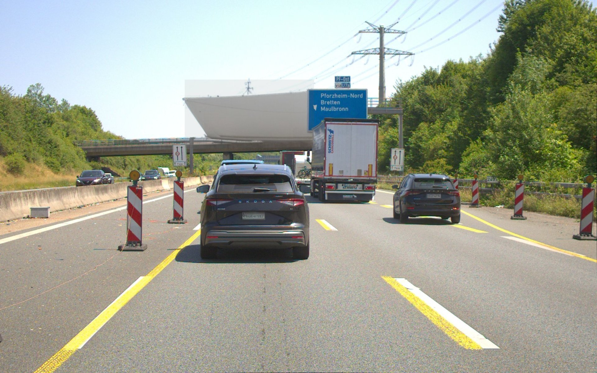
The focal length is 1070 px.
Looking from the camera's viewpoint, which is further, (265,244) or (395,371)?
(265,244)

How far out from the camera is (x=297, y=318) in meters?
10.9

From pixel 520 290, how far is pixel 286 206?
14.1 feet

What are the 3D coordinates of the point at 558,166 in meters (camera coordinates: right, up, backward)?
(11.26, 0.69, -45.73)

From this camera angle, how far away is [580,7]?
79044 millimetres

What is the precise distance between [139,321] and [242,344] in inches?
74.8

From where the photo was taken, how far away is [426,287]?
1396cm

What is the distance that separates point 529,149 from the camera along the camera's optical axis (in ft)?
166

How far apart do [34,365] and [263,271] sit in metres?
7.90

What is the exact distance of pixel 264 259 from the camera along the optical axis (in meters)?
18.0

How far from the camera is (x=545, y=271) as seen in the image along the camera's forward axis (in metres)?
16.5

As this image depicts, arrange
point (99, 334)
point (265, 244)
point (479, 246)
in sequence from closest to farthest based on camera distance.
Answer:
1. point (99, 334)
2. point (265, 244)
3. point (479, 246)

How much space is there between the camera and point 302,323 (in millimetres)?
10485

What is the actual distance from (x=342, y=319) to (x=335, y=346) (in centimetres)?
181

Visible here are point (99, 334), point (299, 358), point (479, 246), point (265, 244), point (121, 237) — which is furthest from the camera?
point (121, 237)

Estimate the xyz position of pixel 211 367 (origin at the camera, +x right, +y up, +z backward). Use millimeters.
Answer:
(-657, -1427, -8259)

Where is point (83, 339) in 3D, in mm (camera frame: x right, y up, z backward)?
(-1887, -1381, -9446)

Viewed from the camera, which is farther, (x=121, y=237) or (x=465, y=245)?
(x=121, y=237)

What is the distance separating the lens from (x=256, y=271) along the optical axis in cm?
1601

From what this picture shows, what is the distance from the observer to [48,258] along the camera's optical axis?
58.2ft

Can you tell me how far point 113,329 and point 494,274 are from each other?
7.55 meters

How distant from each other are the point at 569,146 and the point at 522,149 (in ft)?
20.3

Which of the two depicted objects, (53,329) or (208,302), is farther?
(208,302)
